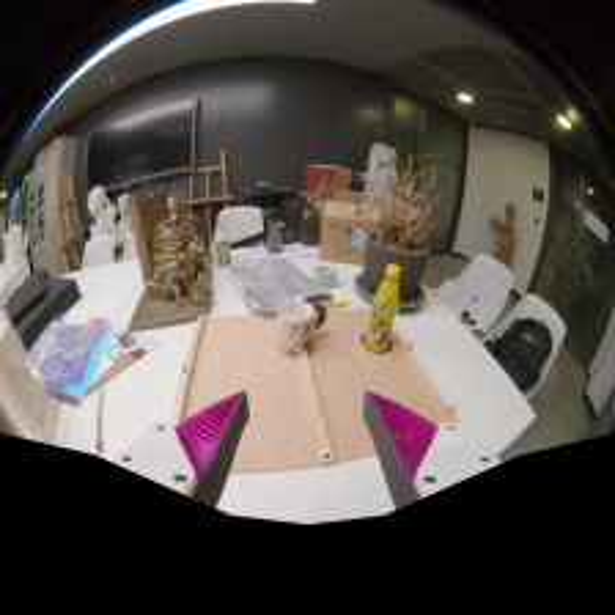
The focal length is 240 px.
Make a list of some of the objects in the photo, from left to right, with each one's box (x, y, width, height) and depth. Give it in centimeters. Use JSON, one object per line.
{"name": "white chair", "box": [124, 231, 13, 30], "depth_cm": 133.0}
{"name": "brown sculpture", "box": [146, 192, 65, 118], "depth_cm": 67.1}
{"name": "wooden board", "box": [176, 310, 277, 162], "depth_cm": 44.2}
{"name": "wooden easel", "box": [187, 151, 46, 93], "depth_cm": 220.1}
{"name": "white chair", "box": [217, 206, 47, 41], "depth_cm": 182.4}
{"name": "newspaper", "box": [228, 255, 104, 58], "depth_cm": 86.3}
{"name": "white mug", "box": [277, 302, 50, 55], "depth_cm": 51.8}
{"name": "cardboard box", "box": [302, 165, 49, 33], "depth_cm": 200.9}
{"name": "cardboard box", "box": [321, 200, 58, 64], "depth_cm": 98.5}
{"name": "yellow bottle", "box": [365, 264, 36, 90], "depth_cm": 51.5}
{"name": "newspaper", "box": [437, 280, 52, 52], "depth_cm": 141.2}
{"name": "white chair", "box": [456, 253, 60, 76], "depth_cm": 128.4}

